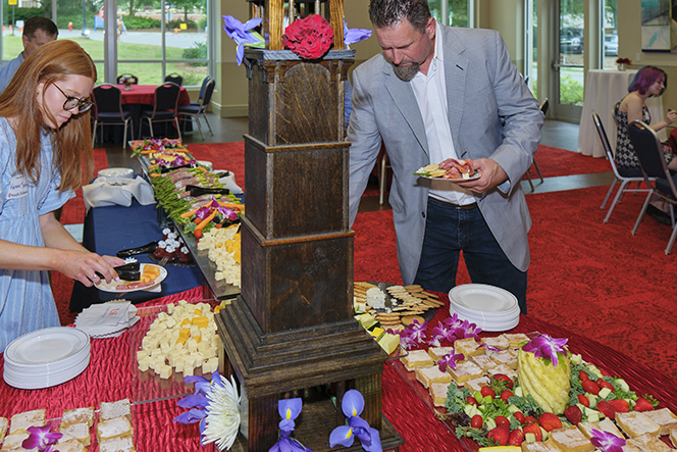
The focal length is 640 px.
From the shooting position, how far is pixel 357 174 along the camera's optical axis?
2065mm

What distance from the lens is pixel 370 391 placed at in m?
1.09

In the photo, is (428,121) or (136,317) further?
(428,121)

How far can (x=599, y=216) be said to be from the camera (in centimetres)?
592

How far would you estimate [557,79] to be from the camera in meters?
13.0

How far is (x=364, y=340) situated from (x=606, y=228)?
198 inches

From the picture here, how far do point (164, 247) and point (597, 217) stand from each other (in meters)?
4.47

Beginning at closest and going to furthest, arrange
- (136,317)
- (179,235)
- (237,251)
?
(136,317) → (237,251) → (179,235)

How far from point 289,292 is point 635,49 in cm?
1027

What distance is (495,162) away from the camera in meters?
1.93

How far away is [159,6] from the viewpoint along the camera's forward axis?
13.2 metres

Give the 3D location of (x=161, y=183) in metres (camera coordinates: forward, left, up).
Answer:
(3.36, 0.94, 0.23)

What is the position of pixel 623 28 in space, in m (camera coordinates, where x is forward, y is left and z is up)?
(9.96, -4.31, 3.00)

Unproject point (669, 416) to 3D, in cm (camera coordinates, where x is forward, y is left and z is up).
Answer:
(123, -62, -36)

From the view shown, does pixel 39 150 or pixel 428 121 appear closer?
pixel 39 150

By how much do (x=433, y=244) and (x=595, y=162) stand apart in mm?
7042

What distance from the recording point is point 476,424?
1.20 metres

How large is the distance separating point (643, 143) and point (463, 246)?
3392 millimetres

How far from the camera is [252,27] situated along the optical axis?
1015 millimetres

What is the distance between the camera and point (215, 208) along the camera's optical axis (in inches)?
103

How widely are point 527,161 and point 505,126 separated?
222mm

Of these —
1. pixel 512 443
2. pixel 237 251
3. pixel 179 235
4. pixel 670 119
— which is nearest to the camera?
pixel 512 443

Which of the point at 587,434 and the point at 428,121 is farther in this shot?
the point at 428,121
